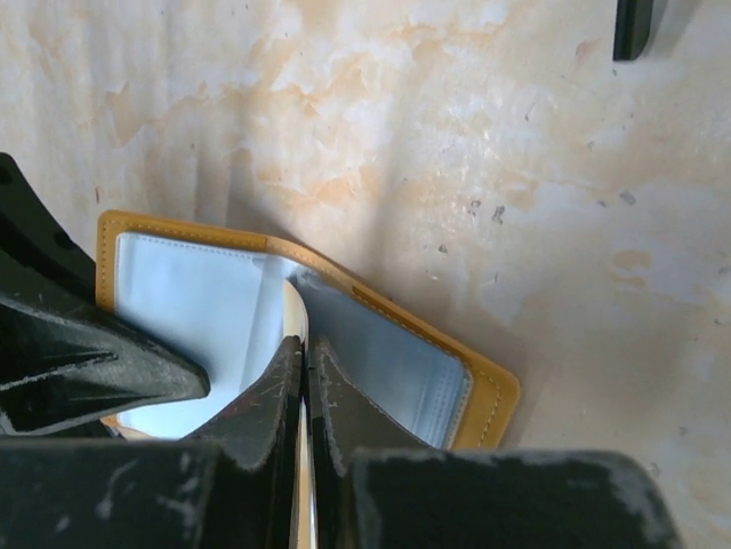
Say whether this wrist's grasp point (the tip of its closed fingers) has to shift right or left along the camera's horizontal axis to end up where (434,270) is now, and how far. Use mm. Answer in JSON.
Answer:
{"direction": "right", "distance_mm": 37}

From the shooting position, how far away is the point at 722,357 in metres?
0.102

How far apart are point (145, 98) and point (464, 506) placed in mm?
245

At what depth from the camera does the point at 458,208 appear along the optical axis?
0.435ft

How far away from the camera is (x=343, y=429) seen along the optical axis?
0.264ft

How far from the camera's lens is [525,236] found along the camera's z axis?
0.122m

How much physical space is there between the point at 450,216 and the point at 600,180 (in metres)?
0.038

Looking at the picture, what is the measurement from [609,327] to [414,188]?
60 mm

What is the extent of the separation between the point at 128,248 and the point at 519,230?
0.415 ft

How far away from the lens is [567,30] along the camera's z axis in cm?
10.7

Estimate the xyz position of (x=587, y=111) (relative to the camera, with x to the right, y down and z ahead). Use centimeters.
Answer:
(4.6, -3.4, 10.8)

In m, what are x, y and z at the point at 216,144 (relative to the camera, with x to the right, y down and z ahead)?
(-0.061, -0.053, 0.197)

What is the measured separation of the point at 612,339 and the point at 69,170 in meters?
0.334

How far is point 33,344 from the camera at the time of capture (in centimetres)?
17.2

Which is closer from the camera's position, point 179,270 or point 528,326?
point 528,326

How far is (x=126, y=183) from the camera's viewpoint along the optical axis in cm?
26.1

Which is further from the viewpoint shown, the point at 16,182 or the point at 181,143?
the point at 181,143

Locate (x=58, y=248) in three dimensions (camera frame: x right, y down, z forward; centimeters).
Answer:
(-12.1, -1.0, 18.3)

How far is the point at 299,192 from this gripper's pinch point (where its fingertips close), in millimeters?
55

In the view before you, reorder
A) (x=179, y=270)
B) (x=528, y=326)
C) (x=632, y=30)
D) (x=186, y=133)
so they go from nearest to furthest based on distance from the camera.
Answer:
(x=632, y=30), (x=528, y=326), (x=179, y=270), (x=186, y=133)

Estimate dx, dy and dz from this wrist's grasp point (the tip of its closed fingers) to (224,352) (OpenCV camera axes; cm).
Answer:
(-3.4, 0.7, 3.0)

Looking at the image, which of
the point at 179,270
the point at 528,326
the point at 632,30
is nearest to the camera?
the point at 632,30

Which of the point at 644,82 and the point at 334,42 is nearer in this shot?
the point at 644,82

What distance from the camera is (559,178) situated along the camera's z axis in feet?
0.376

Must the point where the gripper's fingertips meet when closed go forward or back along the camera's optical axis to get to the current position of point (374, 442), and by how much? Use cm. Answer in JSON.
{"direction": "back", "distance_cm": 7.2}

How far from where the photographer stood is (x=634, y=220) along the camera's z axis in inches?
4.20

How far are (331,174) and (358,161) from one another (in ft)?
0.040
